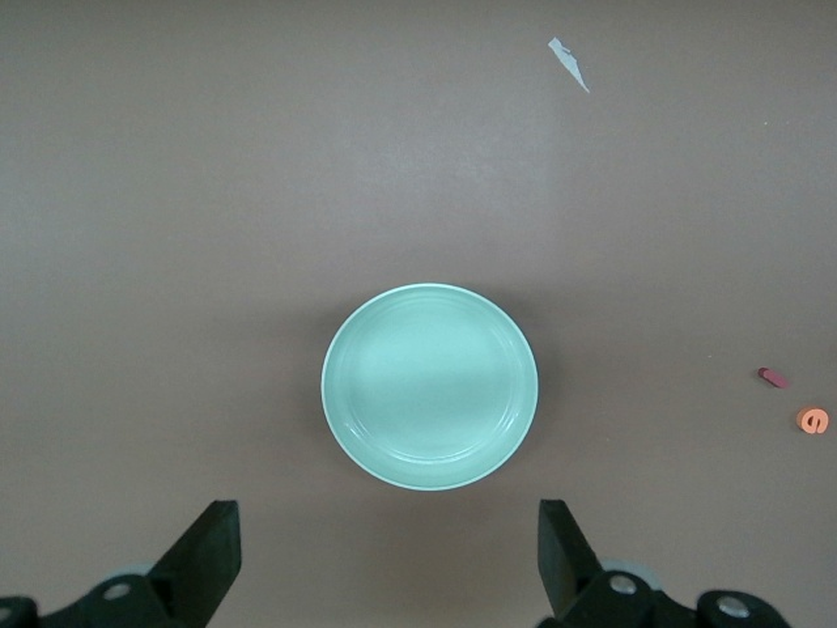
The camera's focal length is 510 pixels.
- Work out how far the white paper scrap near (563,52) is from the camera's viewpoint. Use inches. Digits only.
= 17.1
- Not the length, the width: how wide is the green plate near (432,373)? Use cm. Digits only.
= 19.6
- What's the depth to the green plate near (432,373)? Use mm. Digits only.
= 481
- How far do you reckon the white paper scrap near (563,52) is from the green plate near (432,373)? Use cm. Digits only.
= 30.6
